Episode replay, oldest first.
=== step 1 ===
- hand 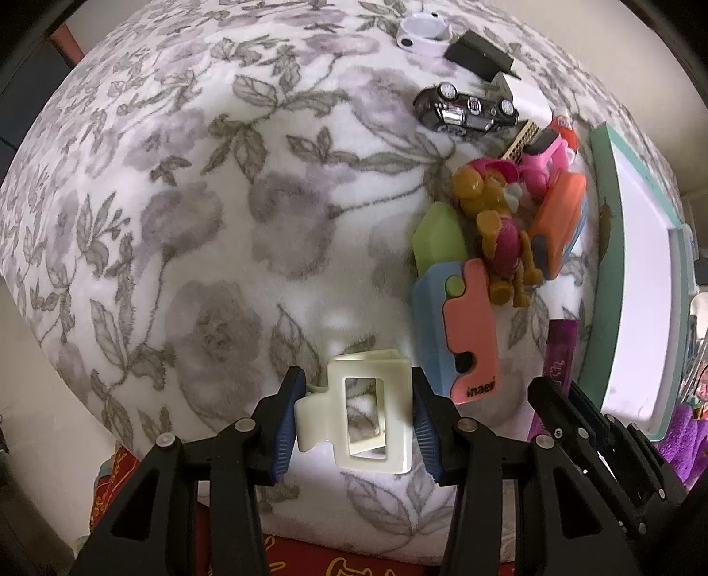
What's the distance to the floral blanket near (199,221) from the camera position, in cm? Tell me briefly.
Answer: It's roughly 13.4cm from the lens.
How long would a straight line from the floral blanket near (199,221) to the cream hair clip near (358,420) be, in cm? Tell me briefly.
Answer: They're about 14.2cm apart.
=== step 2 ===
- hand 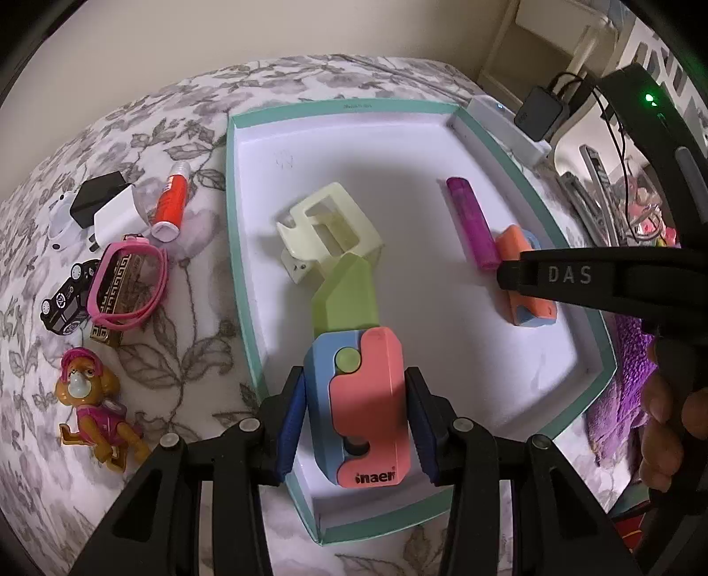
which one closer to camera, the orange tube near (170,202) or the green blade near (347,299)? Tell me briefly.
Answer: The green blade, I think.
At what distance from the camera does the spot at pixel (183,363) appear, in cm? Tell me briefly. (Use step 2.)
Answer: Roughly 13.3cm.
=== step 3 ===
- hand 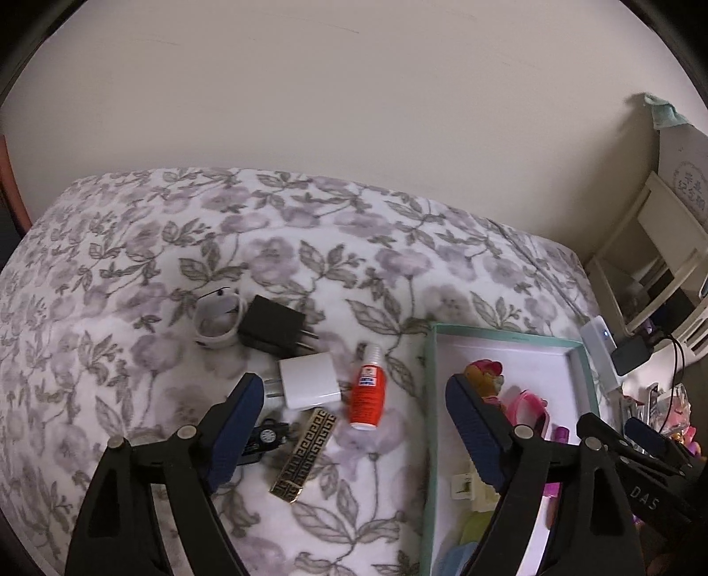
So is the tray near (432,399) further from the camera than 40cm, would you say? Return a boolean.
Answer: false
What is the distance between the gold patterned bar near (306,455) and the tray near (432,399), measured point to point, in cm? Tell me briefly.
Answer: Best guess: 11.1cm.
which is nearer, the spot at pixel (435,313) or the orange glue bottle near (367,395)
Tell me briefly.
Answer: The orange glue bottle near (367,395) is nearer.
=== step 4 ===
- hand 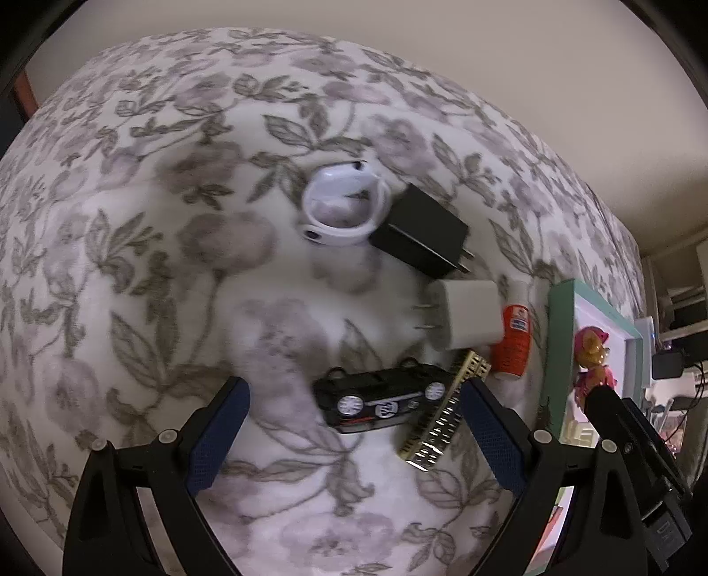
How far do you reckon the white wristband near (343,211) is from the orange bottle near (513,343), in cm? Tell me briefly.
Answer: That's roughly 14.7cm.
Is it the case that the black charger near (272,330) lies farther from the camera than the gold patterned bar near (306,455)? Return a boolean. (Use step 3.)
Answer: true
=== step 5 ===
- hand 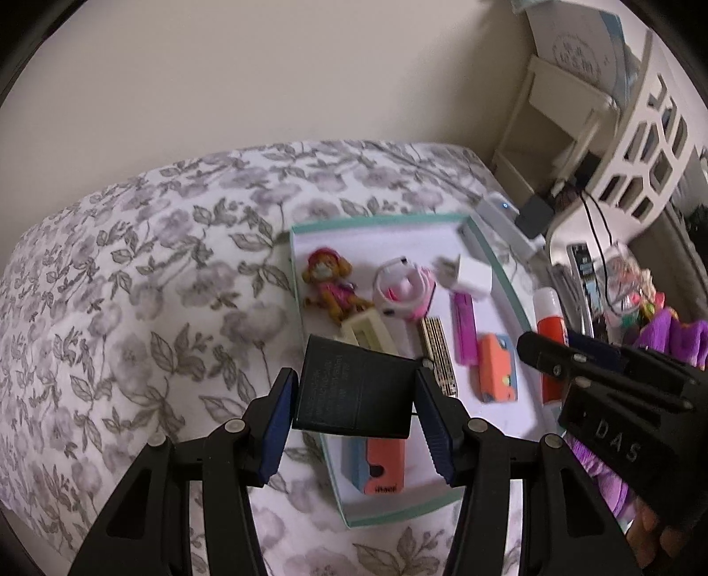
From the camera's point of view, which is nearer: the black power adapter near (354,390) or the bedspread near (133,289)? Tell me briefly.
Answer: The black power adapter is closest.
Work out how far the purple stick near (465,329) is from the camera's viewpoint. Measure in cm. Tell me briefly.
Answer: Depth: 25.9cm.
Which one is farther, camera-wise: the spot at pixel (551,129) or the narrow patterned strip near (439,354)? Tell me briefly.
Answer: I think the spot at pixel (551,129).
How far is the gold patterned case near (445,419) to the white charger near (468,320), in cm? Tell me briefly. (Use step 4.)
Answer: Roughly 5.9cm.
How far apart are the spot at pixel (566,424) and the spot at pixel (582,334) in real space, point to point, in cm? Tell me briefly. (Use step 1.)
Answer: 9.5cm or so.
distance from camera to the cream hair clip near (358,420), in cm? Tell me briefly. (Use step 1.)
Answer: About 13.4cm from the camera.
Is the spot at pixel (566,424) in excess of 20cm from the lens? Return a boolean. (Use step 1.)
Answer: false
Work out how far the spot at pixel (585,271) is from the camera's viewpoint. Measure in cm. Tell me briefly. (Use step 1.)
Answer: About 15.0cm.
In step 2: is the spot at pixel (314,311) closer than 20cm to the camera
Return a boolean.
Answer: true
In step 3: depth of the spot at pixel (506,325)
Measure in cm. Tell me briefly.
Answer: Looks like 29.3cm.
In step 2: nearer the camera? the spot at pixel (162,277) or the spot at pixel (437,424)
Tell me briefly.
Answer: the spot at pixel (437,424)
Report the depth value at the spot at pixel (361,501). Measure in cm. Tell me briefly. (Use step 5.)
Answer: Looks like 18.2cm.
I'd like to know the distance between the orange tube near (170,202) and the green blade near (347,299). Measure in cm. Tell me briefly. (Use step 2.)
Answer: Roughly 14.6cm in a straight line.
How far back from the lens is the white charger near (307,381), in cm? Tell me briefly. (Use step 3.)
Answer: Somewhere near 20.1cm.
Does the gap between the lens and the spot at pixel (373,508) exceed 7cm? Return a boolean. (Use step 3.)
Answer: true
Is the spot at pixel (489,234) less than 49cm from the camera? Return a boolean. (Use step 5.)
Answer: true
